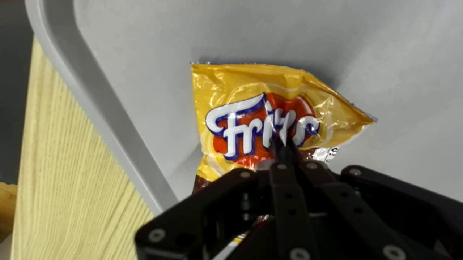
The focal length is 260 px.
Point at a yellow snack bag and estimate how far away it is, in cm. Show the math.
Position in the image: (258, 99)
Endpoints: (198, 127), (369, 124)
Size in pixels = √((369 - 198)² + (127 - 124)²) = 171 px
Real size ≈ 10.7 cm
Depth = focal length × real size / size in pixels = 260 × 10.7 / 171 = 16.3 cm
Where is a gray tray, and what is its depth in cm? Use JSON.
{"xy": [378, 46], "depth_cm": 16.6}
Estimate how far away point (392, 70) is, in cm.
17.2
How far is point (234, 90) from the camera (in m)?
0.16
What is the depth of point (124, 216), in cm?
27.2
